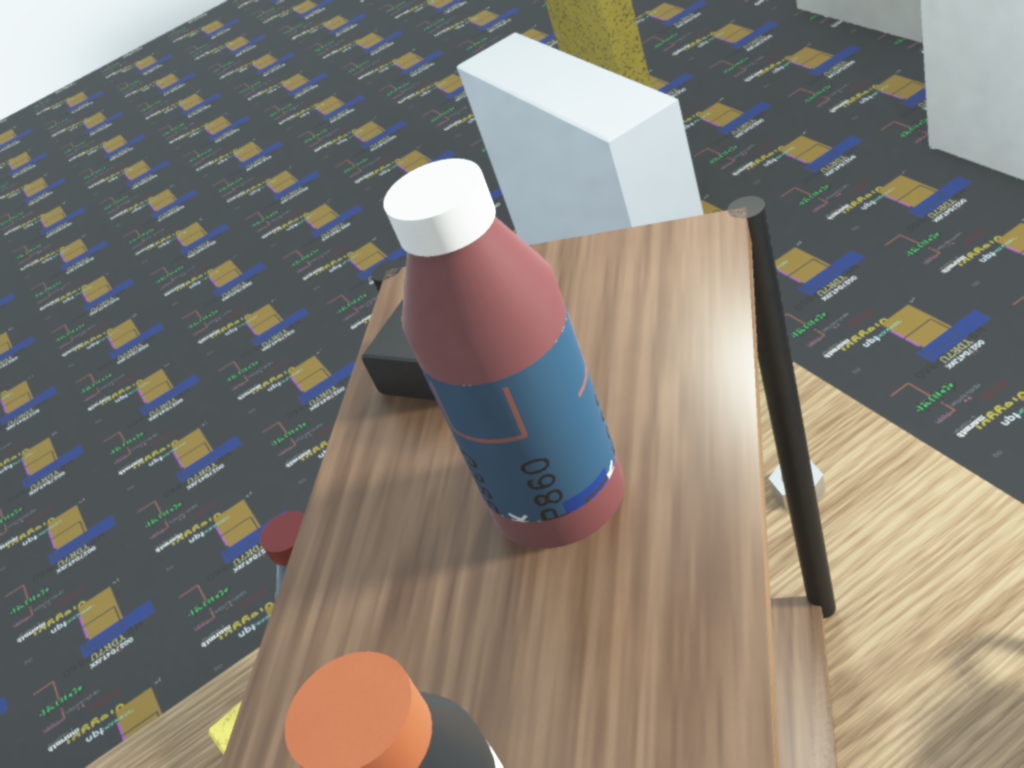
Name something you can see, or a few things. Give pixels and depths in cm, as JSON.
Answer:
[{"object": "bottle", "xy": [502, 360], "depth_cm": 32.7}]

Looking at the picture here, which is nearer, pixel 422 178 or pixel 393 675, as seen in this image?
pixel 393 675

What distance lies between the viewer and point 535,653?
1.163 ft

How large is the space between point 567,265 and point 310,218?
261.2 cm

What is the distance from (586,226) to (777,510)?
4.353ft

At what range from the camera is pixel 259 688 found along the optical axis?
0.378 m

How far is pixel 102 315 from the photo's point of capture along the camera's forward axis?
297.2cm

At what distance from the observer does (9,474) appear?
255.4cm

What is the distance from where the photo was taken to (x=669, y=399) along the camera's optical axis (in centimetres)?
42.1

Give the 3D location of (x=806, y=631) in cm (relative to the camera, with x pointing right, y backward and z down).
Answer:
(18.2, -67.3, 15.3)

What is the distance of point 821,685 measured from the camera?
0.645 metres

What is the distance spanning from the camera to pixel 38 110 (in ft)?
14.209

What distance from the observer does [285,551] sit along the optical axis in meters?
0.619

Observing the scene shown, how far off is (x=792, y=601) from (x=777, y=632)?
25 mm

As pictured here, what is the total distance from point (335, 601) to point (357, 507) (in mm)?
45

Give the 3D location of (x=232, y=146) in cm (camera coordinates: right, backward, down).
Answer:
(-90.6, -352.5, -77.0)

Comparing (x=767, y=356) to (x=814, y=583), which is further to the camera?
(x=814, y=583)

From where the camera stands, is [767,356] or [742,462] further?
[767,356]
